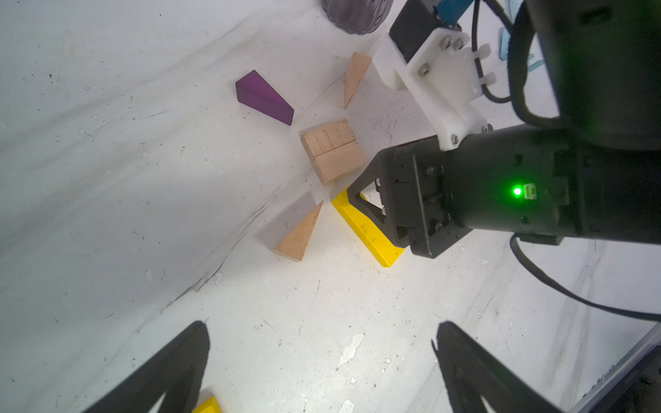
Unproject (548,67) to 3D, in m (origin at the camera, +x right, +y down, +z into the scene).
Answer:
(0.093, -0.053, 0.096)

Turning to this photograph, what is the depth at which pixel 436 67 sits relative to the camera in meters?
0.149

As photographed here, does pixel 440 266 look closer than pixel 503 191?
No

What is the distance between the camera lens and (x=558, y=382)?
0.917 feet

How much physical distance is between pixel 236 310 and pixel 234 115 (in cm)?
18.5

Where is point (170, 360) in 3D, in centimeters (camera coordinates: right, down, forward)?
(-4.9, 4.6, 7.3)

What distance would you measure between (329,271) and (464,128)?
165mm

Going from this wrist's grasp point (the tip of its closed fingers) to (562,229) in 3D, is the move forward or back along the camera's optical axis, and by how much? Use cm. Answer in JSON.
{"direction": "forward", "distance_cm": 2.0}

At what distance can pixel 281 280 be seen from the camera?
22.3cm

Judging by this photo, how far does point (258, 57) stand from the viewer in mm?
276

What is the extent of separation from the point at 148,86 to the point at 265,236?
0.184 m

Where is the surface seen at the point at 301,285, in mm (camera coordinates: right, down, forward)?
(-23, 75, 226)

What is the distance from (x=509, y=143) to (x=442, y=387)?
23.8 centimetres

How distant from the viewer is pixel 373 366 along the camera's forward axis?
0.226m

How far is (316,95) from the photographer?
0.937 ft

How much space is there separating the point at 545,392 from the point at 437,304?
0.546 ft

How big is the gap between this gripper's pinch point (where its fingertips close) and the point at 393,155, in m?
0.113

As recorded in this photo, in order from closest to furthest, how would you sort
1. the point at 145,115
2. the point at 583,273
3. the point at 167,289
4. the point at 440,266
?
1. the point at 167,289
2. the point at 145,115
3. the point at 440,266
4. the point at 583,273

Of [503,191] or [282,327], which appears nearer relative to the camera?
[503,191]

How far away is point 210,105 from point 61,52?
0.137 metres

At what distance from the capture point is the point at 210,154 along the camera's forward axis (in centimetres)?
23.3

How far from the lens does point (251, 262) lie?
0.219m

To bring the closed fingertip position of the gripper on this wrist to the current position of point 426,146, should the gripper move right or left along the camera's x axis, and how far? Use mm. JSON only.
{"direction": "right", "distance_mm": 64}

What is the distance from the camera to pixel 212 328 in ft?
0.650

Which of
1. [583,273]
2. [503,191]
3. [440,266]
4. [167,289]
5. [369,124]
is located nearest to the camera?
[503,191]

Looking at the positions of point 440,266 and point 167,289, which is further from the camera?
point 440,266

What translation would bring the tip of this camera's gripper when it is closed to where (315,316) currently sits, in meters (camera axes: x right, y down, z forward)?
(-0.010, 0.051, 0.128)
